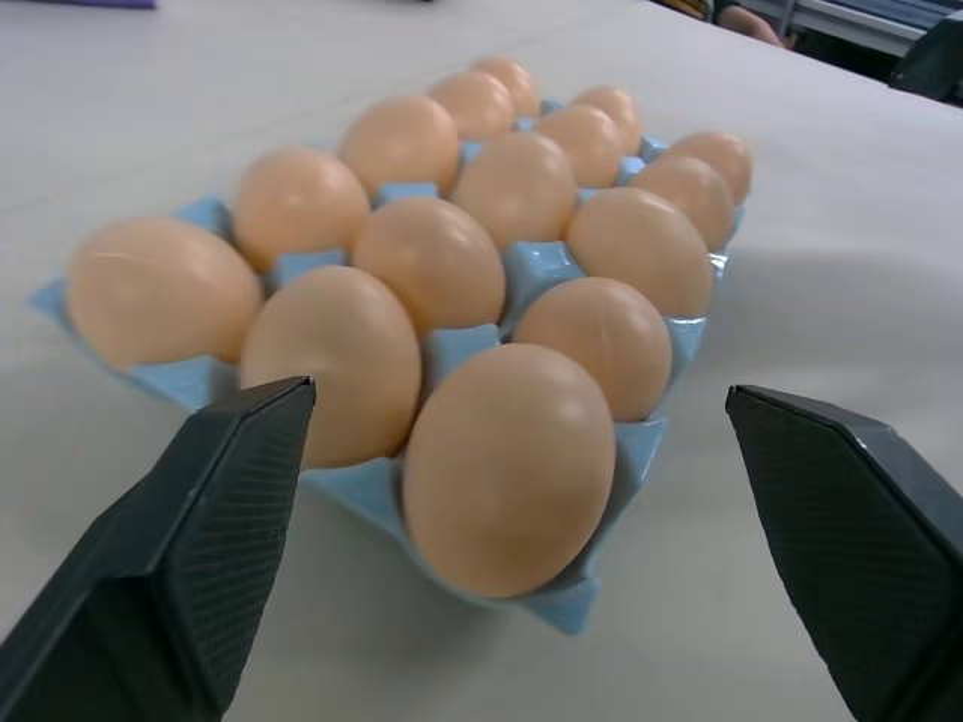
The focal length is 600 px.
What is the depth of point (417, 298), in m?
0.136
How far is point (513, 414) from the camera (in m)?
0.099
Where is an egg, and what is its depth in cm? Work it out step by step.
Position in the image: (509, 459)
Endpoints: (475, 594), (541, 348)
Span in the image = sqrt((541 - 475)^2 + (594 - 348)^2) = 255 px
True span: about 4.4 cm
Distance from the camera = focal length * true span / span in the image = 600 * 4.4 / 255 = 10.4 cm
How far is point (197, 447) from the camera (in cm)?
6.9
